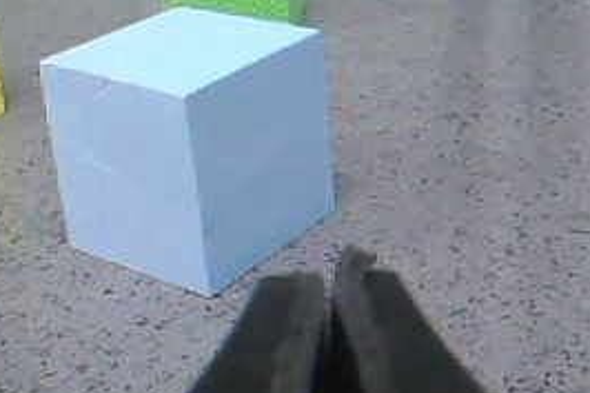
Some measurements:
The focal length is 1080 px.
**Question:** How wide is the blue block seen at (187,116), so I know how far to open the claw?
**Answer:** 3.2 inches.

